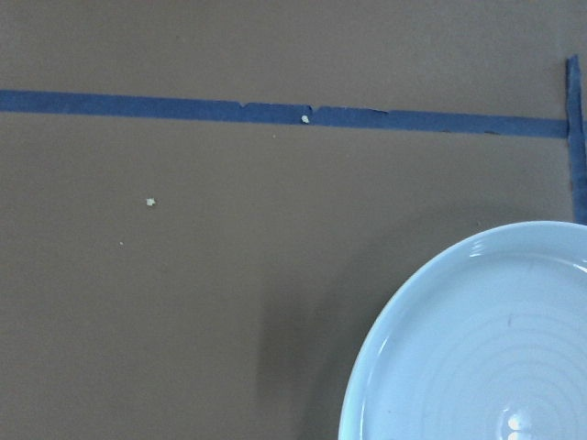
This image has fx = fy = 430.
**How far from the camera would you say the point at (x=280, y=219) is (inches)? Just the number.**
7.5

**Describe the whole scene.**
A pale, glossy plate sits at the lower right on a plain brown surface, partly cut off by the edge of the photo. Strips of blue tape run across the top and down the right side. A few tiny light specks are scattered on the surface.

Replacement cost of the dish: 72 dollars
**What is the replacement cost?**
72 dollars

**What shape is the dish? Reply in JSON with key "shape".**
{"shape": "round"}

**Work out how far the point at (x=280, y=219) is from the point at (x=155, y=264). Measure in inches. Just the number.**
2.2

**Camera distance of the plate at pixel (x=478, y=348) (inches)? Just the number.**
7.5

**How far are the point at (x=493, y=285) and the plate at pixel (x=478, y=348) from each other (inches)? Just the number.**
1.2

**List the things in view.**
A pale plate, strips of blue tape, and a few small light crumbs on a brown surface.

